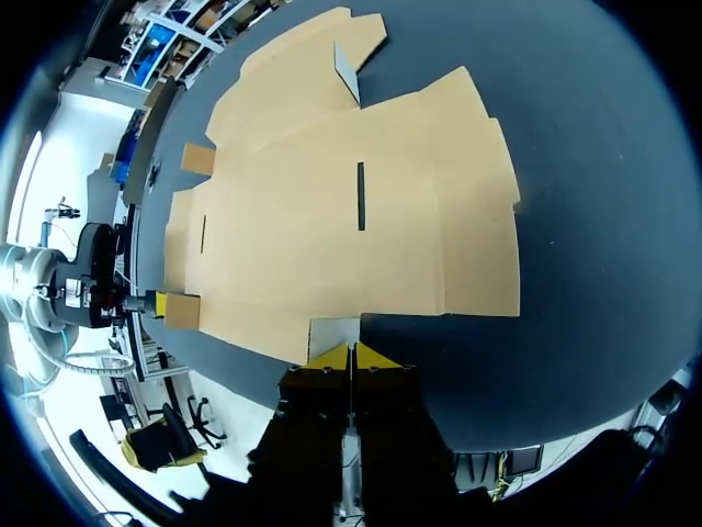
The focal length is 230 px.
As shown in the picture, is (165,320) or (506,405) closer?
(506,405)

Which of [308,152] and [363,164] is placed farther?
[308,152]

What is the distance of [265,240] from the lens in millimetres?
168

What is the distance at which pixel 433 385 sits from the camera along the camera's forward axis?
0.108 meters

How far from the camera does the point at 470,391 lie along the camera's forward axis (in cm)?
9.8

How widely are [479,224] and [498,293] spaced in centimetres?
3.5

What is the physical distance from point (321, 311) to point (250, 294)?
0.072 meters

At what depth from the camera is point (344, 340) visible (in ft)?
0.401

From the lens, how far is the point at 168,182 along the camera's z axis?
1.057 feet

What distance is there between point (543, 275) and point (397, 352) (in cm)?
8.8

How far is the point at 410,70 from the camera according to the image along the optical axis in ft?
0.393

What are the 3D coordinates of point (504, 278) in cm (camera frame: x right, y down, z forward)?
(7.3, 0.7, 9.5)

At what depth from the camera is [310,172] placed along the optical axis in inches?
5.96

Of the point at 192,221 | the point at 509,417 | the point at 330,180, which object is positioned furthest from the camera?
the point at 192,221

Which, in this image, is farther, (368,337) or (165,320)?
(165,320)

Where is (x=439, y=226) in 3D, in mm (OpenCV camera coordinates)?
(43, -19, 111)

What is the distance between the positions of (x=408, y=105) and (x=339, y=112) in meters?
0.053

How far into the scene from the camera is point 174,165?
0.315 m

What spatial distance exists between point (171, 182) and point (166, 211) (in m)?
0.055

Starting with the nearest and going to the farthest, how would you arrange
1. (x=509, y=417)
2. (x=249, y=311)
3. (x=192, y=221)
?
(x=509, y=417) < (x=249, y=311) < (x=192, y=221)

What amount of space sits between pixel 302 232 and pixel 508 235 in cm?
12.4

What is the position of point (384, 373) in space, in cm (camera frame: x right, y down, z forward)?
(1.2, 4.2, 8.1)

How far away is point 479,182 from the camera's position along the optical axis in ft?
0.330
